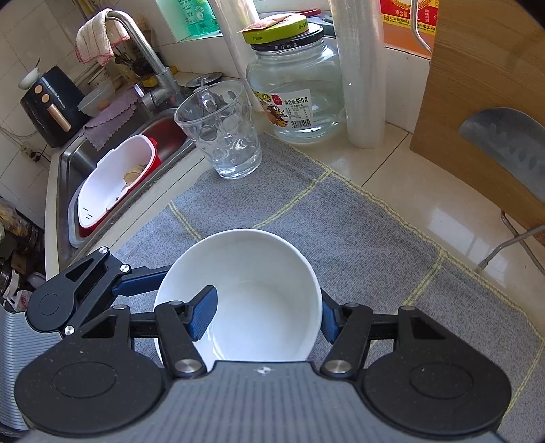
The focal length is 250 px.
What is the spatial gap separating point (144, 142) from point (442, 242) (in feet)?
1.660

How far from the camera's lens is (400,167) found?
0.238m

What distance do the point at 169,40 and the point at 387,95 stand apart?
0.603 m

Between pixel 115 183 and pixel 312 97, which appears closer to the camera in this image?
pixel 312 97

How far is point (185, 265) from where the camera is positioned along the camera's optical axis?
0.154 metres

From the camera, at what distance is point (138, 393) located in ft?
0.145

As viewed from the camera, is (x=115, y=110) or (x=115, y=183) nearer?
(x=115, y=183)

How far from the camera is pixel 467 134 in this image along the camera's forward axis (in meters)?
0.129

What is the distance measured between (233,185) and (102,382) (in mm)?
256

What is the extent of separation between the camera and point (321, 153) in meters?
0.277

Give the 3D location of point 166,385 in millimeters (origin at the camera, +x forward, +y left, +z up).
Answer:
(50, 23, -37)

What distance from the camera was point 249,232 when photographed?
0.489ft

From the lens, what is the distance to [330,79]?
0.223 meters

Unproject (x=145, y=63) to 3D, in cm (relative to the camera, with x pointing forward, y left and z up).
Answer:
(61.6, 37.9, 54.6)

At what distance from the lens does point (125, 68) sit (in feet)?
2.403

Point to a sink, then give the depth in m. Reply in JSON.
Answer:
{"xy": [102, 170], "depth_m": 0.465}

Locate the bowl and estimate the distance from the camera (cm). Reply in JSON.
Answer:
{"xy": [258, 306], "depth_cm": 15.2}

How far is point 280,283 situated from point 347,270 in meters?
0.077

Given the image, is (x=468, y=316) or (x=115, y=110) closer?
(x=468, y=316)
